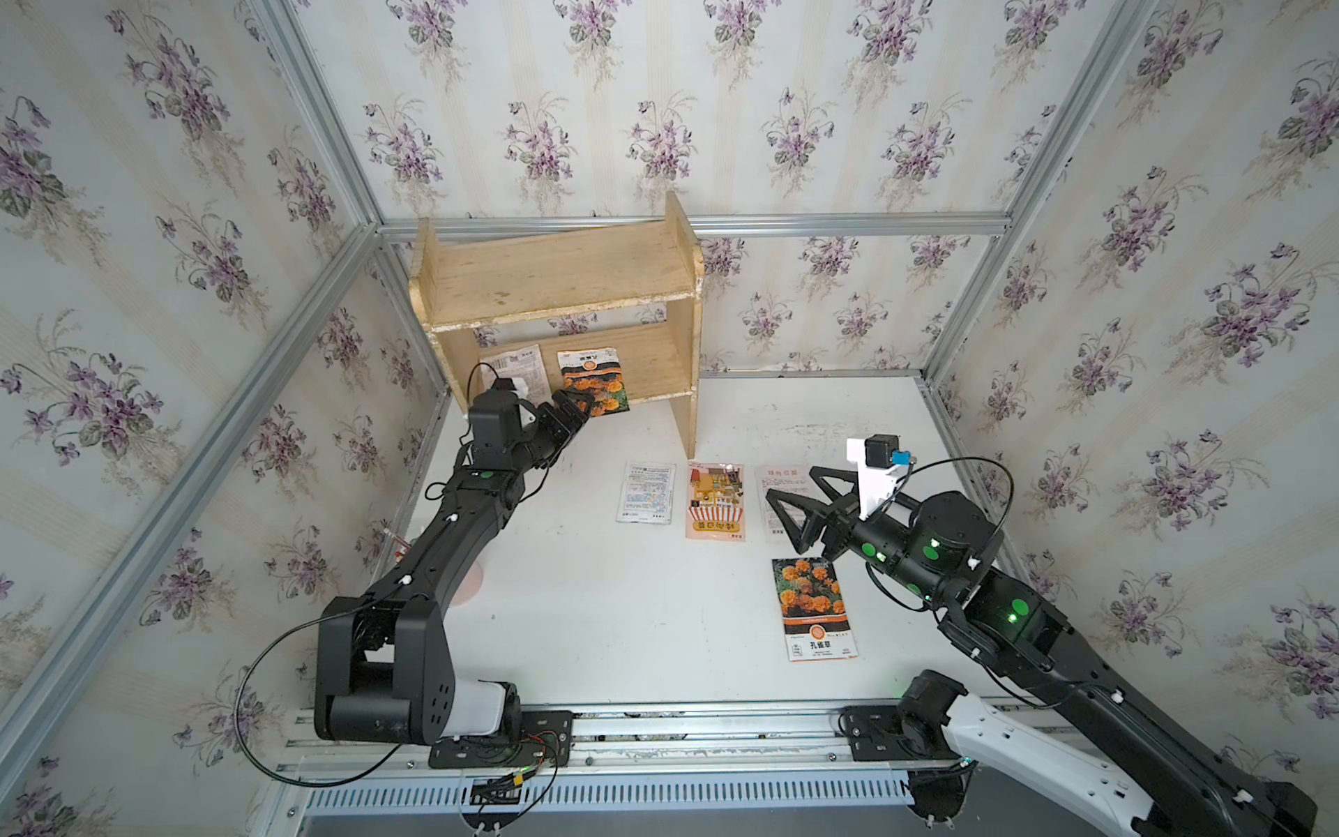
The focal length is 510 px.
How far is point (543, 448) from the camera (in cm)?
73.6
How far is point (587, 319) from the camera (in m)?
1.154
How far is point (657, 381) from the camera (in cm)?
93.4
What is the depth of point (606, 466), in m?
1.068
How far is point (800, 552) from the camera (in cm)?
57.1
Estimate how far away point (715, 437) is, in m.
1.120
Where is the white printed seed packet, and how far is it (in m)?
(648, 487), 1.027 m
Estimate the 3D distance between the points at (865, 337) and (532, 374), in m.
0.777
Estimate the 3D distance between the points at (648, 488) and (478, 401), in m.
0.445
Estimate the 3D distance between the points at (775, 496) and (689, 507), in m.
0.413
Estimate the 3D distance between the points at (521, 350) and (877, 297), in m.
0.771
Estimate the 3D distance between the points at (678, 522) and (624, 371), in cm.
30.7
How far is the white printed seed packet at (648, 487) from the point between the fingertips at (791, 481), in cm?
43.3
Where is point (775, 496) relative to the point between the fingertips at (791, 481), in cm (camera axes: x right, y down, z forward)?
-3.0, 1.2, -4.2
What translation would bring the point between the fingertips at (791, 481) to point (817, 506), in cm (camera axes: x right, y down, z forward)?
0.5, 1.5, -9.6
